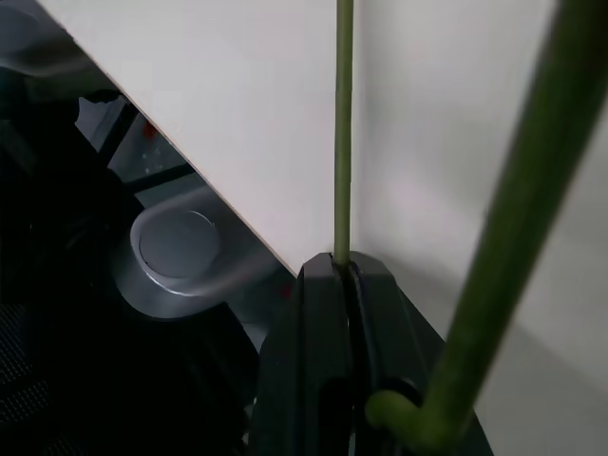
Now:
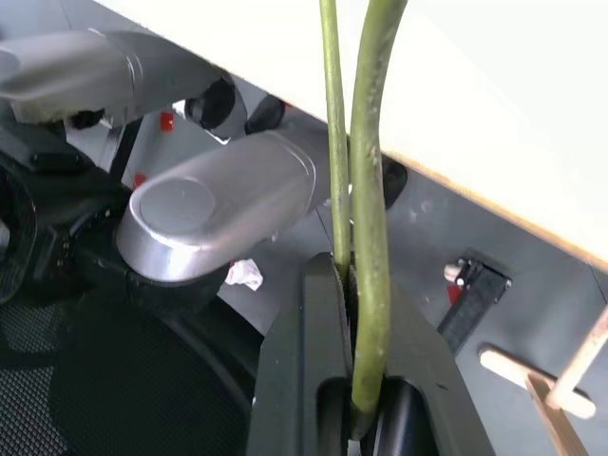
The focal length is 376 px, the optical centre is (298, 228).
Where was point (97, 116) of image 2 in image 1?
[115, 96]
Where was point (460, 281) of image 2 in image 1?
hidden
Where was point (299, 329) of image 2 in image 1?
on the gripper
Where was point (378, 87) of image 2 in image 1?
moved
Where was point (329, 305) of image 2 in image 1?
on the gripper
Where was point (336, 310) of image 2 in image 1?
on the gripper
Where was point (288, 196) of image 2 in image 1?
hidden
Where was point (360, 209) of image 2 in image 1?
moved
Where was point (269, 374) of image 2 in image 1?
on the gripper
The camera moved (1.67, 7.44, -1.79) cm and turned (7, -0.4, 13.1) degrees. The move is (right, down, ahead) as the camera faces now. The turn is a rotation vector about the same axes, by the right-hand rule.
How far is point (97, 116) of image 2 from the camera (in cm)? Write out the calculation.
Same point in image 1: (115, 96)
Lens distortion: small
With the camera's turn undone = (115, 96) rotated by (-7, 0.4, -13.1) degrees = (104, 188)
Parallax in y = 188 - 116 = 72 px
Pixels from centre = 188 - 228 = -40 px
Depth = (focal length × move down - pixels from centre × move ahead) / parallax = (376 × 7.44 - (-40) × (-1.79)) / 72 = (2797.44 - 71.6) / 72 = 2725.84 / 72 = 37.9 cm
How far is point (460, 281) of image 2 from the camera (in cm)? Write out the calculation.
Same point in image 1: hidden, so can't triangulate
Depth by eye ≈ 81.4 cm
